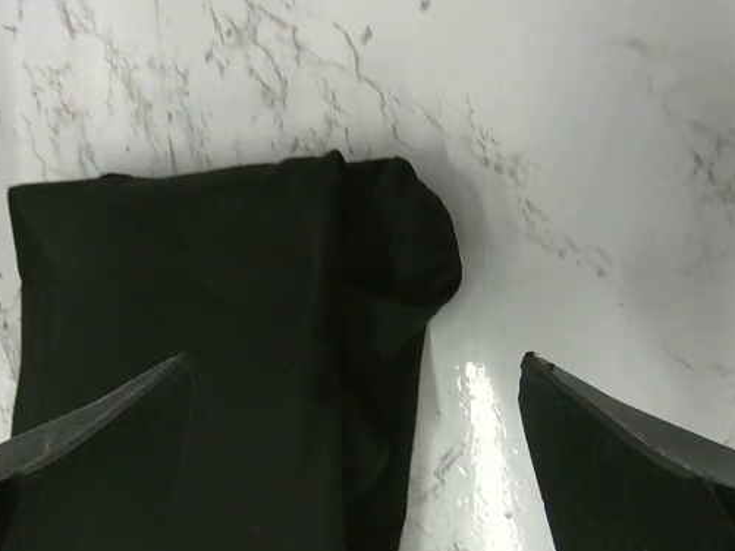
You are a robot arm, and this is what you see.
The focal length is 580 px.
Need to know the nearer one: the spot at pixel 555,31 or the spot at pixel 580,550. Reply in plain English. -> Pretty sure it's the spot at pixel 580,550.
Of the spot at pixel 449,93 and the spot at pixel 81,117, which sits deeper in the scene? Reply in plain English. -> I think the spot at pixel 81,117.
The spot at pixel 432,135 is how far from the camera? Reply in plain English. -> 22.5 centimetres or so.
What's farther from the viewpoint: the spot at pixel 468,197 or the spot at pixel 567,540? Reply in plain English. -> The spot at pixel 468,197, I'd say.
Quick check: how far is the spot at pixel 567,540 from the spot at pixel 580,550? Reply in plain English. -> roughly 0.7 centimetres
